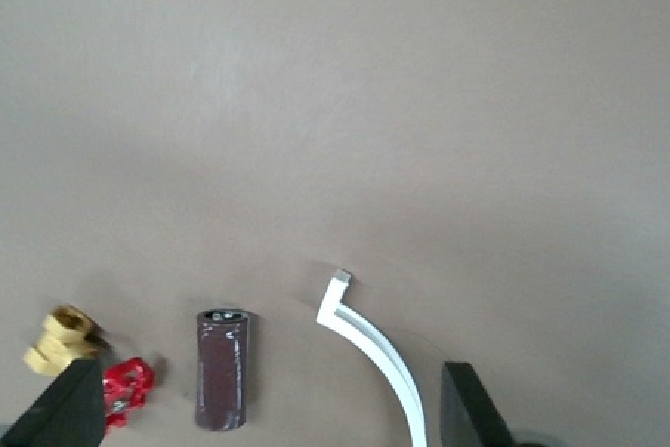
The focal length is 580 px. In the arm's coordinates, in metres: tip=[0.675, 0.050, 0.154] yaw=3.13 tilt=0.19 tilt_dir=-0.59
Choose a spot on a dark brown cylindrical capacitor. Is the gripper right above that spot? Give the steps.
Dark brown cylindrical capacitor: pixel (222, 367)
Spot straight below the gripper: (331, 295)
Offset right in the picture ~ -0.059 m
Offset up in the picture ~ -0.039 m
Picture right, in the arm's axes = (cos(yaw), sin(yaw)) = (cos(3.13), sin(3.13)) = (-1.000, 0.012)
Picture up, in the arm's axes = (-sin(yaw), cos(yaw)) = (-0.012, -1.000)
Move = offset right * picture right + offset up * picture up = -0.059 * (-1.000, 0.012) + (-0.039) * (-0.012, -1.000) = (0.059, 0.038) m
Target = tip + move = (0.675, 0.050) + (0.059, 0.038) = (0.734, 0.088) m
Length of the move = sqrt(0.059**2 + 0.038**2) = 0.070 m
Lined up (within 0.02 m)? 0.070 >= 0.02, so no
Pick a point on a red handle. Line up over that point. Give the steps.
Red handle: pixel (130, 381)
Spot straight below the gripper: (331, 295)
Offset right in the picture ~ -0.111 m
Offset up in the picture ~ -0.047 m
Picture right, in the arm's axes = (cos(yaw), sin(yaw)) = (cos(3.13), sin(3.13)) = (-1.000, 0.012)
Picture up, in the arm's axes = (-sin(yaw), cos(yaw)) = (-0.012, -1.000)
Move = offset right * picture right + offset up * picture up = -0.111 * (-1.000, 0.012) + (-0.047) * (-0.012, -1.000) = (0.112, 0.046) m
Target = tip + move = (0.675, 0.050) + (0.112, 0.046) = (0.787, 0.096) m
Length of the move = sqrt(0.112**2 + 0.046**2) = 0.121 m
Lined up before the move (within 0.02 m)? 0.121 >= 0.02, so no
